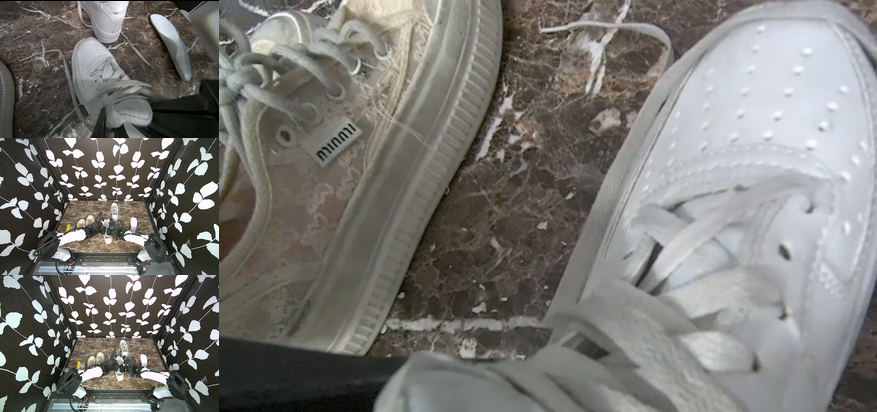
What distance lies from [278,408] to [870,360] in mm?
170

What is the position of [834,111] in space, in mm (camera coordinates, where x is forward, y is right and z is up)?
(116, 79, 24)

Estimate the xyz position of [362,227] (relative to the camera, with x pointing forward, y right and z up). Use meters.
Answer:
(0.240, -0.093, -0.013)

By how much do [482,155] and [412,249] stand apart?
64mm

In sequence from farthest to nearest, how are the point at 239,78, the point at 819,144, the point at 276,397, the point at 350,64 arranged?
the point at 350,64, the point at 239,78, the point at 819,144, the point at 276,397

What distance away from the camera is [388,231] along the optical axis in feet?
0.819

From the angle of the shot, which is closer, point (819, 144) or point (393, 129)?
point (819, 144)

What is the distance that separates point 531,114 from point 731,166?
153 millimetres

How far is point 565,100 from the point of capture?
0.812 ft

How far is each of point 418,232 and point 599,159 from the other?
0.364 ft

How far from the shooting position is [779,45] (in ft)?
0.437

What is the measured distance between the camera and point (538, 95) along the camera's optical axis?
0.850 feet

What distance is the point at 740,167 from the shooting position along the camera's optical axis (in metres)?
0.117

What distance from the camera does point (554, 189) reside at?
231 millimetres

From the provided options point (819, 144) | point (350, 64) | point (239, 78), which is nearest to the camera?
point (819, 144)

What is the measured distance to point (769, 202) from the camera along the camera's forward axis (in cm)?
10.9

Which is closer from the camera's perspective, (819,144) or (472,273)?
(819,144)

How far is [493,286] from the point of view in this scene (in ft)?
0.751

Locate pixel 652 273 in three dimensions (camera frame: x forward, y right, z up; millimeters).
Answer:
(112, 28, -17)

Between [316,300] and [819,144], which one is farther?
[316,300]

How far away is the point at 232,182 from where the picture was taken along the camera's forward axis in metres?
0.241

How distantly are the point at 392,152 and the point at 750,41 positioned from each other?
176mm

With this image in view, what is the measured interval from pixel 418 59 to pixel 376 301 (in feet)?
0.396
